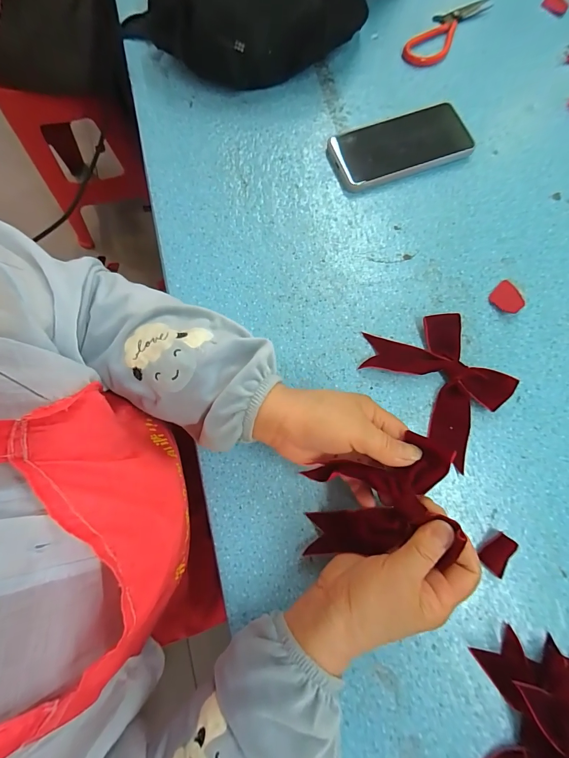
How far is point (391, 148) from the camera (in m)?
0.400
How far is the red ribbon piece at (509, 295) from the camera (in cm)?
37.0
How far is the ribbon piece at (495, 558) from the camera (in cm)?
30.7
